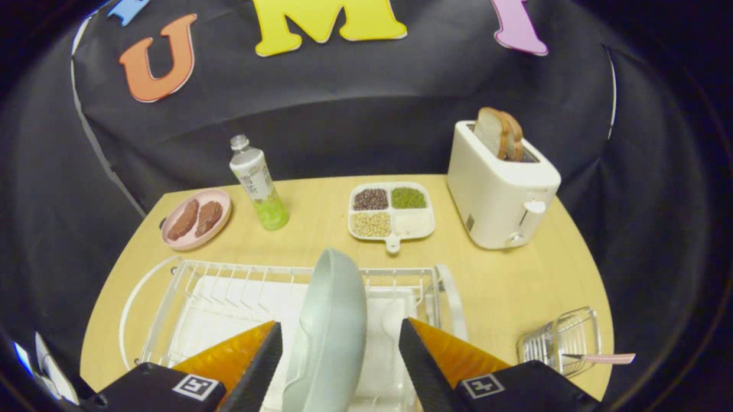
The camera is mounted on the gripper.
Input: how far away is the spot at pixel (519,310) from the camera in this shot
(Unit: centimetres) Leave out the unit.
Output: 28.2
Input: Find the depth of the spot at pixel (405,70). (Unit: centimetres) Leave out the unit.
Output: 44.7
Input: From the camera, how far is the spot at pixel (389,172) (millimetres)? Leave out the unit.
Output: 639
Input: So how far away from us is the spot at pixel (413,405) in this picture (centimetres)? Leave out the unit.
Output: 18.6
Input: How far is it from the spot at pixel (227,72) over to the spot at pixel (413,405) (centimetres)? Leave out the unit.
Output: 76.6
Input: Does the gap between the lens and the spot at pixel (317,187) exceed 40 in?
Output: no
